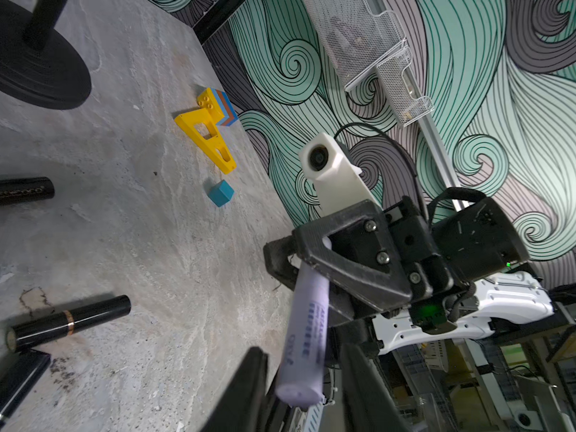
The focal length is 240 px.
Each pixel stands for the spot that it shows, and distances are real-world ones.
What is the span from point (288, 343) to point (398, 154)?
2.109 feet

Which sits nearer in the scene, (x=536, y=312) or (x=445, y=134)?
(x=536, y=312)

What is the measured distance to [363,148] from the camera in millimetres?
652

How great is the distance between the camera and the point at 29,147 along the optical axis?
9.98 inches

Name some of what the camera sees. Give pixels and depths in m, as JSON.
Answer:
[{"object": "pale lavender tube", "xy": [307, 321], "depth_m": 0.095}]

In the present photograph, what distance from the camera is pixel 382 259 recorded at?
14.6cm

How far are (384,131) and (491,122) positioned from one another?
9.20 inches

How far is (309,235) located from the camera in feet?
0.372

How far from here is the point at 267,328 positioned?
1.421 ft

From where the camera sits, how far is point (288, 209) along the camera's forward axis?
30.27 inches

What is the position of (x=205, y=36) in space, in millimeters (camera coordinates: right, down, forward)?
(-230, -473, 708)

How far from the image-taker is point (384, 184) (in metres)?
0.657

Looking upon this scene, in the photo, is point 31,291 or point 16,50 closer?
point 31,291

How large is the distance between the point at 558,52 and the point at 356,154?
0.439 metres

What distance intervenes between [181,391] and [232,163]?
1.231 feet

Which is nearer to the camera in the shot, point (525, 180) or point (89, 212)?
point (89, 212)

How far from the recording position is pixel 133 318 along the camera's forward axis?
0.267 m

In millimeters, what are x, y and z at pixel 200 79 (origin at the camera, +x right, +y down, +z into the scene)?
(-198, -293, 575)
